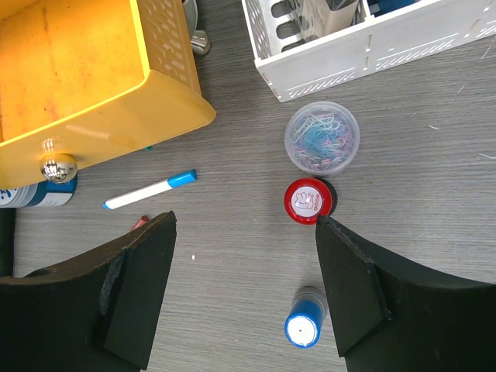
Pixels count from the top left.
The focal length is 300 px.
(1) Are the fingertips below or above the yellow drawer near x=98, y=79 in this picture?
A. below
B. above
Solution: A
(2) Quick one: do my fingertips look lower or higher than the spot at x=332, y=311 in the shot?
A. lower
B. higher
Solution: B
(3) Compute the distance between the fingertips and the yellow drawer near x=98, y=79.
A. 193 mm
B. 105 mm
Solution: A
